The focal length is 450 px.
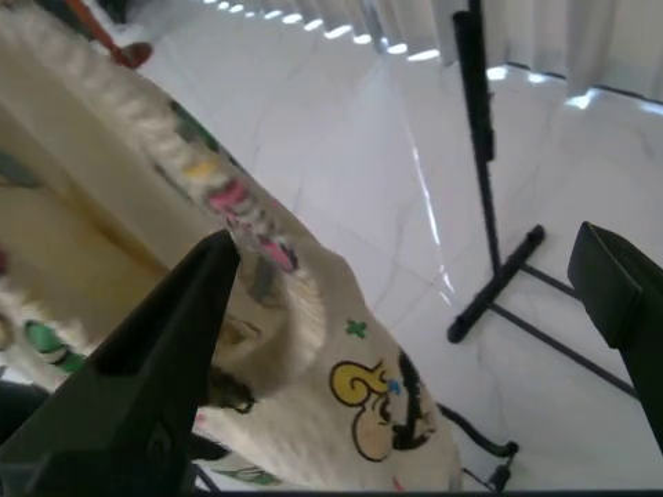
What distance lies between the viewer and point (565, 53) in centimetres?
125.3

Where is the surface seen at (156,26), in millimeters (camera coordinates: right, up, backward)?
(-1095, 1395, -2907)

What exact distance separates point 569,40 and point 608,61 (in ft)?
0.485

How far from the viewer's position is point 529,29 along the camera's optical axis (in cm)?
132.5

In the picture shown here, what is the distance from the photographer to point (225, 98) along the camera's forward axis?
212.7 centimetres

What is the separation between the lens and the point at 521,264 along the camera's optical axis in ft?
3.734

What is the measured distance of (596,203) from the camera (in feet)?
3.808

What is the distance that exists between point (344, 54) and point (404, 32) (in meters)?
0.351

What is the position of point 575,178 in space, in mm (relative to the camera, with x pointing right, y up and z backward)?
(699, 201, -1229)

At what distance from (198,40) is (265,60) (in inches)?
25.56

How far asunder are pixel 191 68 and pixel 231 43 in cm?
24.8

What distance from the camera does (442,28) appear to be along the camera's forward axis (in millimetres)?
1520

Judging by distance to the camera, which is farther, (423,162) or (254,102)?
(254,102)

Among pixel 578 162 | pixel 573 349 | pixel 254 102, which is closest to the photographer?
pixel 573 349

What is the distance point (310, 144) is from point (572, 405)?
1.247 metres

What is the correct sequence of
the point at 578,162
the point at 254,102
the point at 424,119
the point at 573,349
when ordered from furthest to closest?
1. the point at 254,102
2. the point at 424,119
3. the point at 578,162
4. the point at 573,349

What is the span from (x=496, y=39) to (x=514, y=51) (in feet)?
0.249

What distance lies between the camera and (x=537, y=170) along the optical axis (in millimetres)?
1290

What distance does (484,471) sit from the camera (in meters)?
0.923

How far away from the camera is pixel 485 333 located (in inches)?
42.70

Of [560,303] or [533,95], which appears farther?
[533,95]

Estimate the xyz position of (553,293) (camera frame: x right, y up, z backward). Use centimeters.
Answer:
(55.1, -11.2, -107.1)

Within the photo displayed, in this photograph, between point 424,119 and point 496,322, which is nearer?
point 496,322
